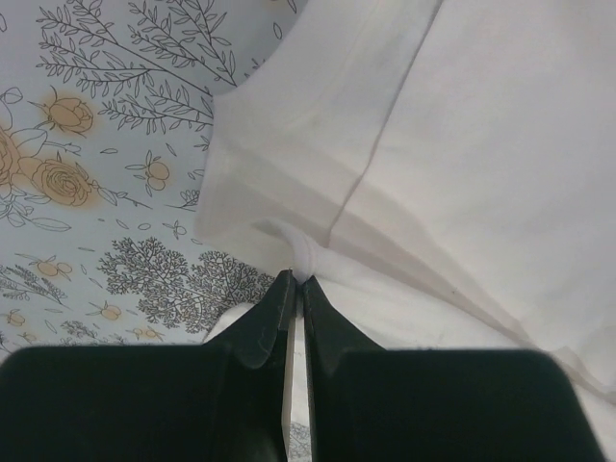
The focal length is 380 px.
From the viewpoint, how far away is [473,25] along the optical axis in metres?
0.147

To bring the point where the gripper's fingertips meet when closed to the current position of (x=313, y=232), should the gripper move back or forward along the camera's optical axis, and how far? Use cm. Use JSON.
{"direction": "forward", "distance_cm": 5.7}

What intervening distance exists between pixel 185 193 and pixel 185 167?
15 millimetres

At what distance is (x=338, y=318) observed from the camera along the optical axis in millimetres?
94

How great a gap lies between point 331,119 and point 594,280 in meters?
0.184

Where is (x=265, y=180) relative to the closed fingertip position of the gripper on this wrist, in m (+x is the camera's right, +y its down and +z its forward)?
(-0.016, -0.045, 0.040)

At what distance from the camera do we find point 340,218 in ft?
0.657

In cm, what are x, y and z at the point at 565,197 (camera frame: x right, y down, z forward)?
(13.6, -1.9, 19.2)

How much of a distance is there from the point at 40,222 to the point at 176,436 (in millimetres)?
224

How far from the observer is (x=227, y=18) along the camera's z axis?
0.147 meters

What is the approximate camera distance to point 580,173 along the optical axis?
184 mm

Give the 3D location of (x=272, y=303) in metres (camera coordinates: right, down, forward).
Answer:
(-0.008, 0.019, 0.105)

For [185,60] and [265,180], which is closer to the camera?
[185,60]

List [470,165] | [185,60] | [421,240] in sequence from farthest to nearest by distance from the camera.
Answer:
[421,240], [470,165], [185,60]

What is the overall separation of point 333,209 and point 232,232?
57mm

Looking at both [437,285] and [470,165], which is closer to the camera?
[470,165]

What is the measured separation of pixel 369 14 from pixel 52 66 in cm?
13.3

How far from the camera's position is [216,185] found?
7.52 inches

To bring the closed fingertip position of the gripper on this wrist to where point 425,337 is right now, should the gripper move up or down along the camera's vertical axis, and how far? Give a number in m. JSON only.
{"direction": "down", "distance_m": 0.049}

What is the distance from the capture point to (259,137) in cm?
17.6

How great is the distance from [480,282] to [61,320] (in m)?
0.274

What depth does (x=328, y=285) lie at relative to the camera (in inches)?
8.63

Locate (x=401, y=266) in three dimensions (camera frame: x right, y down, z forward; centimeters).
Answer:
(5.8, 1.8, 21.5)

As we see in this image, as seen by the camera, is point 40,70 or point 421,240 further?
point 421,240

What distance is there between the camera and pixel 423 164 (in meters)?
0.182

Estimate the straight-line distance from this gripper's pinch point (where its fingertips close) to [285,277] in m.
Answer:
0.017

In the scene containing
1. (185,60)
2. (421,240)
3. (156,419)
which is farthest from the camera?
(421,240)
